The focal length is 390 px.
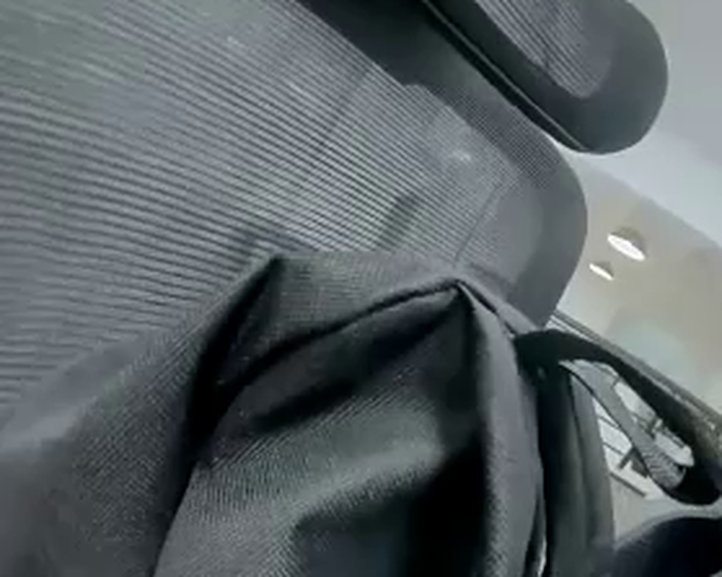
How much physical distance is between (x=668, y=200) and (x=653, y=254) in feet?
4.827

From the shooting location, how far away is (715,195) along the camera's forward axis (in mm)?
2242

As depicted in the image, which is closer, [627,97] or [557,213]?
[627,97]

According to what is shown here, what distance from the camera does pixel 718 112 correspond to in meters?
2.183

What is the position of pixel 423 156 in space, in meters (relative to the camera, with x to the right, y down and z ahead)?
(0.043, -0.100, 0.301)

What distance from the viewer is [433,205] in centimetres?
31.5

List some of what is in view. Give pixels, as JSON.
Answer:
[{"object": "strap", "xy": [490, 508]}]

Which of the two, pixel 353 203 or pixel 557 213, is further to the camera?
pixel 557 213

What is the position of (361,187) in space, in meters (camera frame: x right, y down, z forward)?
(-0.001, -0.070, 0.286)

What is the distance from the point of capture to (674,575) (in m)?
0.097

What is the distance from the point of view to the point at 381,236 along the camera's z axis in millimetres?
303

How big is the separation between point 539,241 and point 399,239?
5.89 inches

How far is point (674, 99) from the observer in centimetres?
236.2

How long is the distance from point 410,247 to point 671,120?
329.8cm

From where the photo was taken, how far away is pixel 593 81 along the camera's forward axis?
263mm

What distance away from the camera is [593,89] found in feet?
0.866

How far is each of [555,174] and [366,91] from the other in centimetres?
19.4
